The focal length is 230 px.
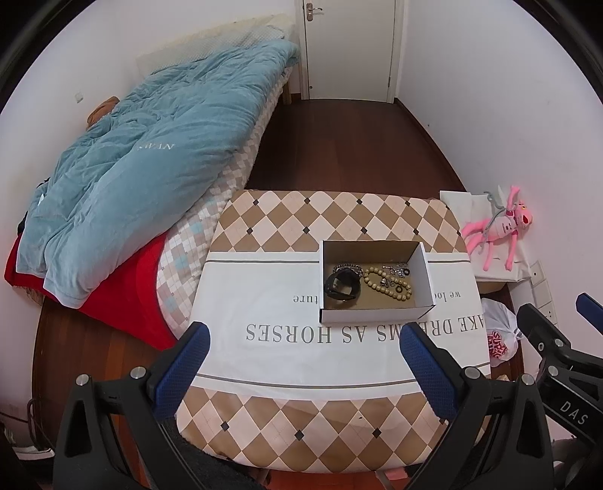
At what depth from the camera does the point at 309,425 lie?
281 millimetres

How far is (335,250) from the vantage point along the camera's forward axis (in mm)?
390

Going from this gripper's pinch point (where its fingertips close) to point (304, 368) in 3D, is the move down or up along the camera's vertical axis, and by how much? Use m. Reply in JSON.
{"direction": "down", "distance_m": 0.140}

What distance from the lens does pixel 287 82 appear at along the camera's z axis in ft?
5.383

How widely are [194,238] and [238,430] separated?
15.01 inches

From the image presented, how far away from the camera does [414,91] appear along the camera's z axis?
4.536ft

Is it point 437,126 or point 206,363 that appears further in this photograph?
point 437,126

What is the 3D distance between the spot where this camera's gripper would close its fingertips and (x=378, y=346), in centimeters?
26.9

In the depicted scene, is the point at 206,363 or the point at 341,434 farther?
the point at 206,363

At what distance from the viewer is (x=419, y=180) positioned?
1.203 meters

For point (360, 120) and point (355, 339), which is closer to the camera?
point (355, 339)

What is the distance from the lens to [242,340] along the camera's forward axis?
35.9cm

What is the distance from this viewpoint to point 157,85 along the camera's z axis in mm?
1102

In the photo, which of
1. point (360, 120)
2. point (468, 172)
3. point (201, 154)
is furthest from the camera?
point (360, 120)

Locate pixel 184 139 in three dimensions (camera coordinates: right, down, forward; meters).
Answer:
(-0.274, -0.269, 0.432)

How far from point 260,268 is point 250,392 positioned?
0.225 meters

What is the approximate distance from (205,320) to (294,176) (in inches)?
40.62

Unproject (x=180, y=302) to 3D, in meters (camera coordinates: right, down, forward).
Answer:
(-0.236, 0.089, 0.394)

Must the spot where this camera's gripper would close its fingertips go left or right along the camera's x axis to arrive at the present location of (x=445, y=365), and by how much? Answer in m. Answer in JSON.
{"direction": "right", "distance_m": 0.055}

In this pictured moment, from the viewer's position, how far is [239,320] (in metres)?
0.377

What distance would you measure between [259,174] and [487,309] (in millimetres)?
1319

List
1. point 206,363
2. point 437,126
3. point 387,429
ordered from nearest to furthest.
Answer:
point 387,429 < point 206,363 < point 437,126

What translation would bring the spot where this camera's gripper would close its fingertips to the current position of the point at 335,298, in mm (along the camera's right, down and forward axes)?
(50, 32, 227)

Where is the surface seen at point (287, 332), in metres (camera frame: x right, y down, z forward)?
(-0.025, 0.125, 0.364)

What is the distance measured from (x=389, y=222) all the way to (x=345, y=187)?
0.762 metres

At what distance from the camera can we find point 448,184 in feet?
3.911

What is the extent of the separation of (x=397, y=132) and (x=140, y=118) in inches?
67.30
